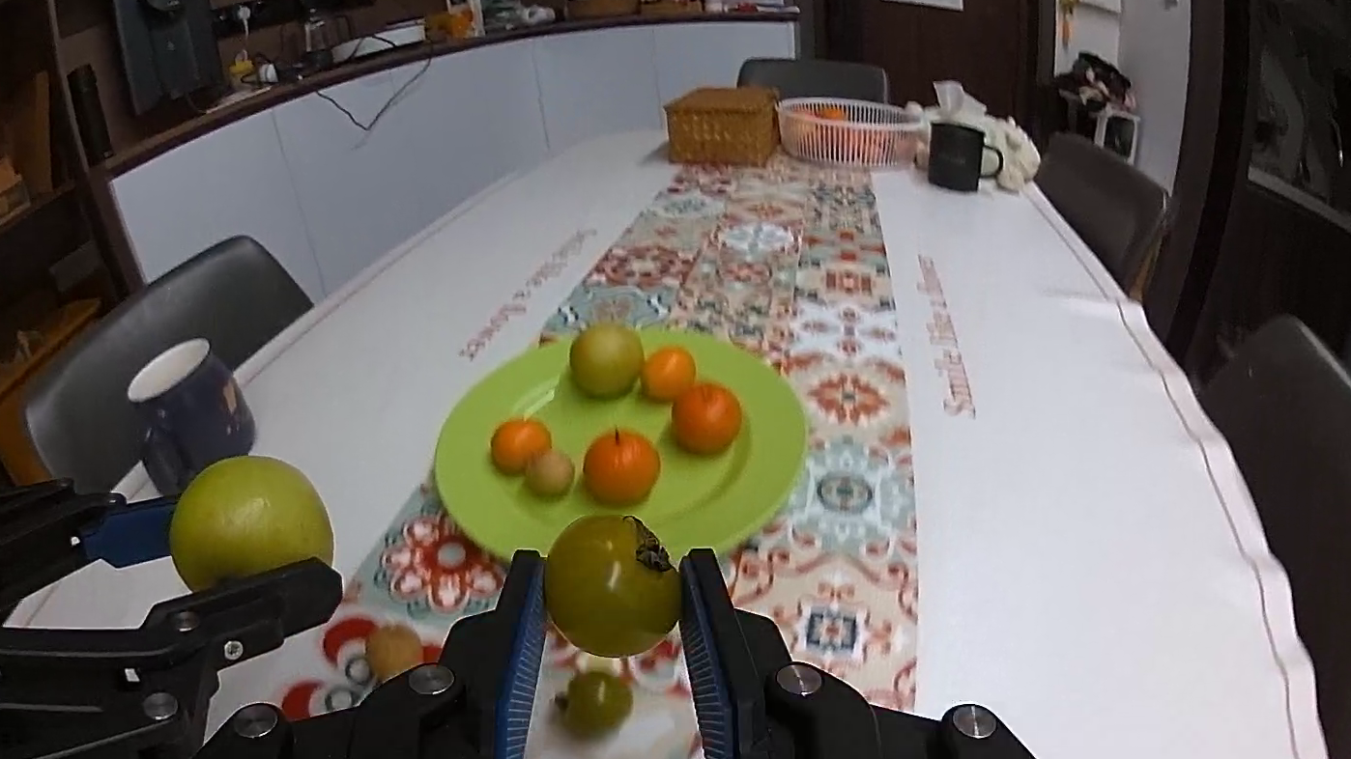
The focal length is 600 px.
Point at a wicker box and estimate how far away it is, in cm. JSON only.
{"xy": [713, 123], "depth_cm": 82.4}
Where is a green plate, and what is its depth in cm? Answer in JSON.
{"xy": [708, 502], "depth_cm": 30.5}
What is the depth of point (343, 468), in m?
0.374
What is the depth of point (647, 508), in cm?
31.4
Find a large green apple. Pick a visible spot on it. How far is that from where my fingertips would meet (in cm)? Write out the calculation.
Where the fingertips would meet: at (618, 571), depth ≈ 12.9 cm
Large green apple: at (612, 585), depth ≈ 10.6 cm
Ahead = object depth - fingertip depth = 10.6 - 12.9 = -2.3 cm
Right of the fingertips ≈ -0.1 cm
Down from the fingertips ≈ -0.4 cm
Straight-line distance = √(ahead² + right² + down²) = √((-2.3)² + (-0.1)² + (-0.4)²) = 2.3 cm
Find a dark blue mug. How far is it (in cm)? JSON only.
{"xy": [187, 398], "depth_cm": 33.7}
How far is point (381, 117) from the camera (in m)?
1.223
